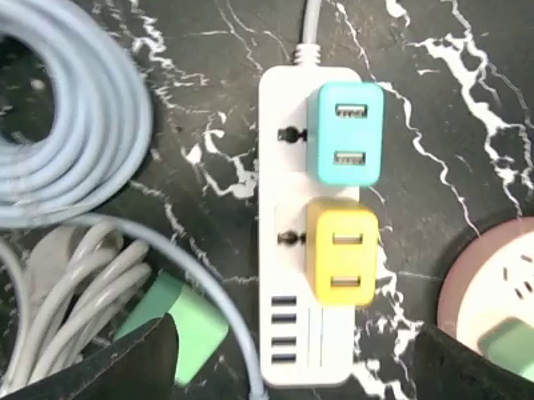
Which of the white power strip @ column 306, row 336 or the yellow two-port USB plug would a wiper moving upward from the image's bottom border reach sooner? Return JSON.
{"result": "the white power strip"}
Trimming the picture strip by strip from its top, does the yellow two-port USB plug survive longer than the white power strip? Return JSON.
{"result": "no"}
